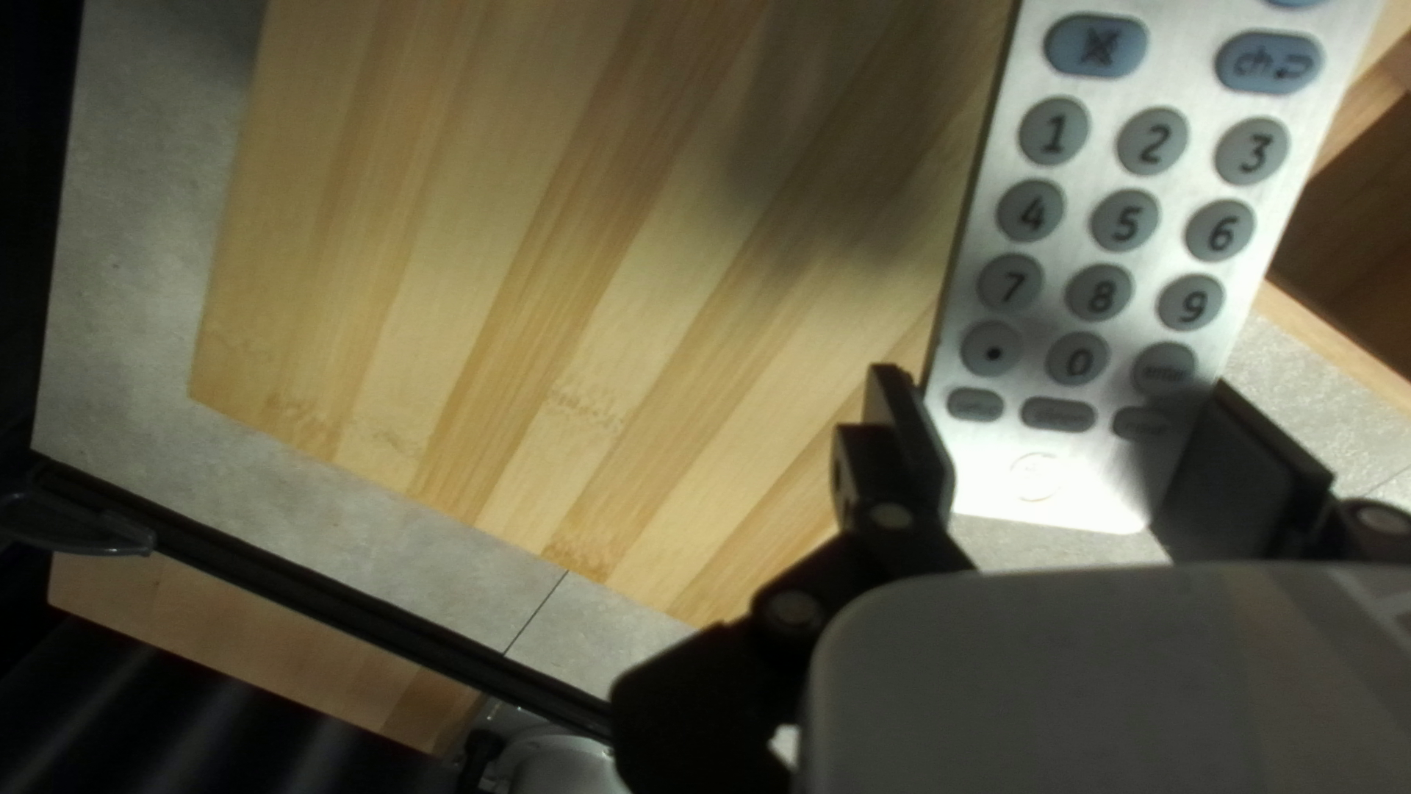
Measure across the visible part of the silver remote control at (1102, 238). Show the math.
Actual size ~ 4.8 cm
Opposite edges: (969, 204), (1261, 280)
Size in the image = sqrt((1261 - 969)**2 + (280 - 204)**2) = 302 px
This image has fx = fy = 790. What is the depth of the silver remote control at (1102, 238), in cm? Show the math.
Depth = focal length * actual size / size in the image = 790 * 4.8 / 302 = 12.6 cm
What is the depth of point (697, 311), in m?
0.193
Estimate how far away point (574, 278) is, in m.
0.190
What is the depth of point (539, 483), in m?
0.228
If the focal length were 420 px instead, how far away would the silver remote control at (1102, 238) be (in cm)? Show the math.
Depth = focal length * actual size / size in the image = 420 * 4.8 / 302 = 6.7 cm
